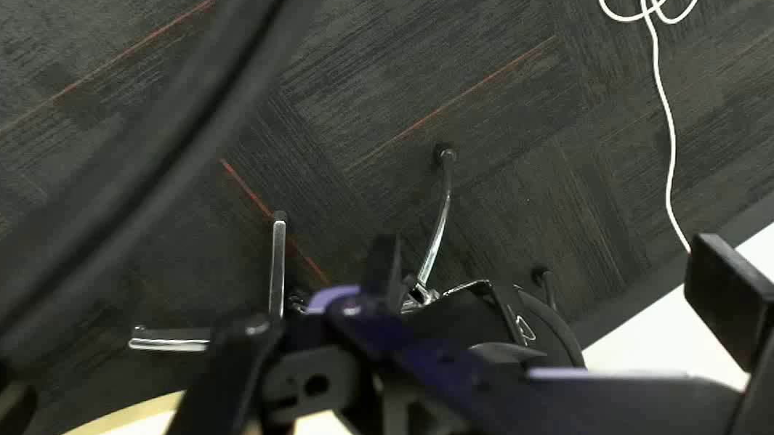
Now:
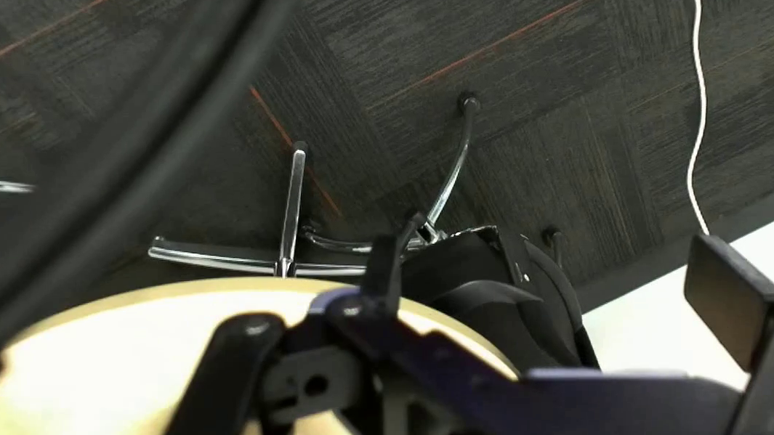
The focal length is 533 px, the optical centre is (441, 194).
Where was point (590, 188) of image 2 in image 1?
[573, 223]
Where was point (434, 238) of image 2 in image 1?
[427, 299]
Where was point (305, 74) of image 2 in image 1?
[278, 143]
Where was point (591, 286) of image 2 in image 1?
[587, 320]
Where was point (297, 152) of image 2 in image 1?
[277, 223]
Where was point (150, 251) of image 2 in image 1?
[131, 343]
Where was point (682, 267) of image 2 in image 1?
[676, 287]
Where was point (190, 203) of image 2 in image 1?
[169, 286]
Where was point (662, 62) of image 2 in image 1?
[627, 94]
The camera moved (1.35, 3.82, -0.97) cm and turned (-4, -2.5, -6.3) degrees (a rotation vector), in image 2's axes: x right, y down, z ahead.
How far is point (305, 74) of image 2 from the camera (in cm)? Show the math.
In image 1: (278, 143)
Lens distortion: small
Corrected for the turn = (278, 143) rotated by (4, 2.5, 6.3) degrees = (310, 90)
Disparity in y = 90 - 74 = 16 px
Pixels from centre = 90 - 194 = -104 px
Depth = (focal length · move down - pixels from centre · move ahead) / disparity = (533 · 3.82 - (-104) · (-0.97)) / 16 = (2036.06 - 100.88) / 16 = 1935.18 / 16 = 120.9 cm
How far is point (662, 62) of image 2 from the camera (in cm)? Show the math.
In image 1: (627, 94)
Lens distortion: small
Corrected for the turn = (627, 94) rotated by (4, 2.5, 6.3) degrees = (669, 76)
Disparity in y = 76 - 62 = 14 px
Pixels from centre = 76 - 194 = -118 px
Depth = (focal length · move down - pixels from centre · move ahead) / disparity = (533 · 3.82 - (-118) · (-0.97)) / 14 = (2036.06 - 114.46) / 14 = 1921.6 / 14 = 137.3 cm
